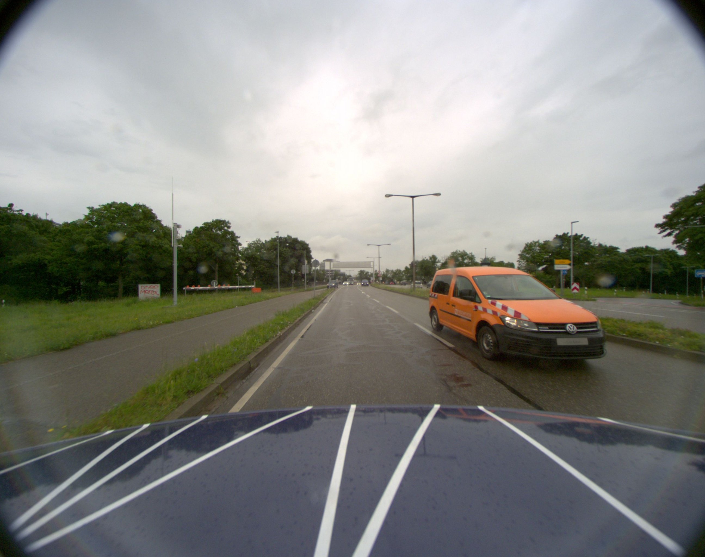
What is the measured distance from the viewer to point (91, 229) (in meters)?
29.4

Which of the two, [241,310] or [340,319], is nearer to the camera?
[340,319]

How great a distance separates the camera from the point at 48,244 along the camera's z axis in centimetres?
3270

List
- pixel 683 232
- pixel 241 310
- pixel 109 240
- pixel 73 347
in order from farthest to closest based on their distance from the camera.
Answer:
pixel 109 240
pixel 683 232
pixel 241 310
pixel 73 347

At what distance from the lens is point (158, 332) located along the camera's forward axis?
7.53 m

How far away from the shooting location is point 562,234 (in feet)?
200

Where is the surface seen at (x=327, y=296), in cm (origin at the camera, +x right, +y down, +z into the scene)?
(-265, 148, 2500)

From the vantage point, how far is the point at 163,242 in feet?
104

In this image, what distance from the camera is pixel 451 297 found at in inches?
307

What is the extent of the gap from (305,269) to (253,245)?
16374 mm

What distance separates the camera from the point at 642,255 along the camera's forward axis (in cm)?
7882

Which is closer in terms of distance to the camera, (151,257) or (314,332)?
(314,332)

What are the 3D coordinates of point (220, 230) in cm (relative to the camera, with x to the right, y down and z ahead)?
(-2127, -805, 3940)

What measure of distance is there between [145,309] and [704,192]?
1848 inches

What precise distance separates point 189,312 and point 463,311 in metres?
12.1

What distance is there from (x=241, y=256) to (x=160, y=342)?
38.8m

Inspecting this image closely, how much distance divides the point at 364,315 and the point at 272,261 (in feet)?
133

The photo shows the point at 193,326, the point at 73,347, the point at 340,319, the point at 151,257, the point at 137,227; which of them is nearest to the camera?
the point at 73,347

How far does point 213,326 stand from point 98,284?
45318mm

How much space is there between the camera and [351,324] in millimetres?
9299

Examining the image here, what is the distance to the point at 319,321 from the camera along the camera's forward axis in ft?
34.0

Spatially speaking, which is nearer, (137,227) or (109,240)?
(109,240)

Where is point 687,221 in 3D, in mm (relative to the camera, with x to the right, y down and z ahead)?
(32545, -5852, 24177)
